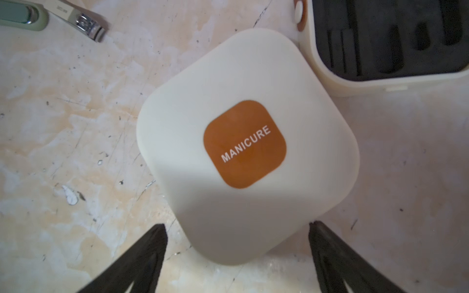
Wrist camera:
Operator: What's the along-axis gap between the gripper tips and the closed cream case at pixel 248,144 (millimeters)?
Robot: 22 millimeters
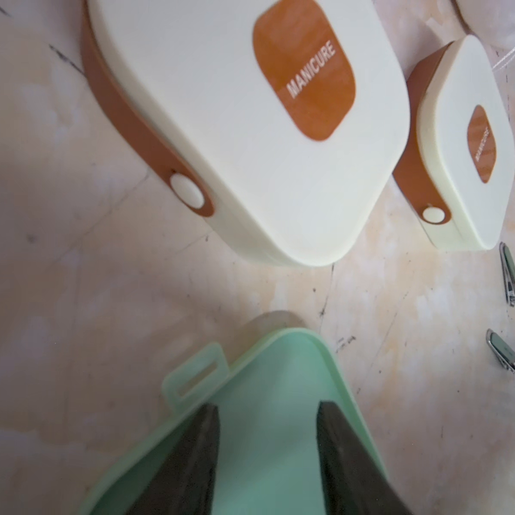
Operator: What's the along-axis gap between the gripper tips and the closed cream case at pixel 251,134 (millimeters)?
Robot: 24 millimeters
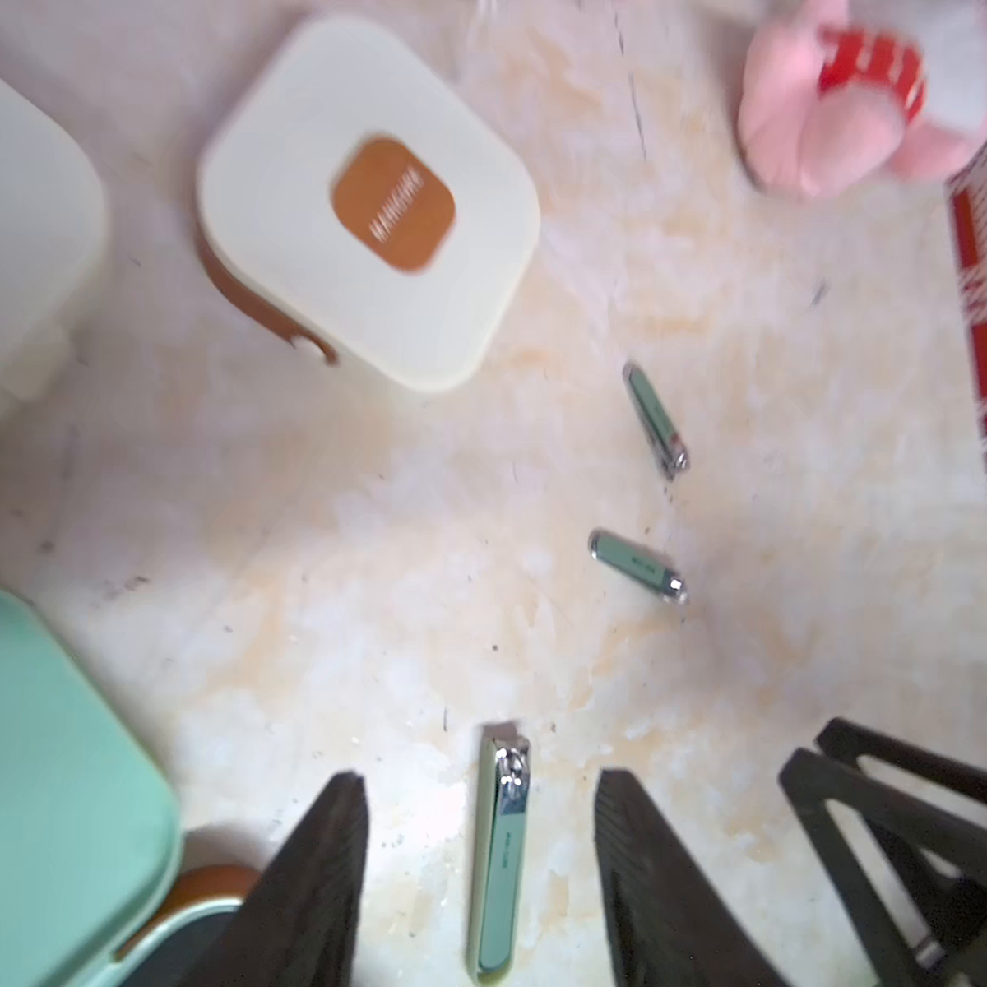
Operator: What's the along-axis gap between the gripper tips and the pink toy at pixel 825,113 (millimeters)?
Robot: 263 millimeters
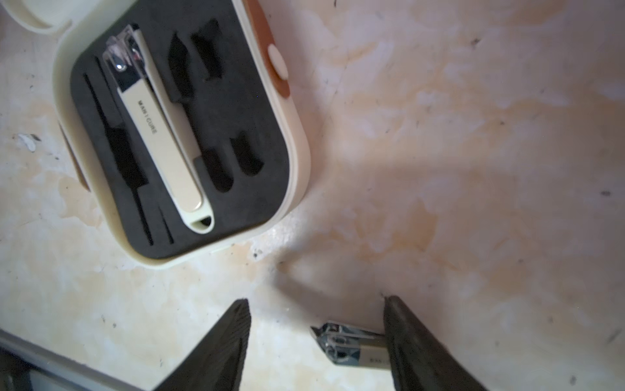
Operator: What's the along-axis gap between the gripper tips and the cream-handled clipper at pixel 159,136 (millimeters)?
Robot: 34 millimeters
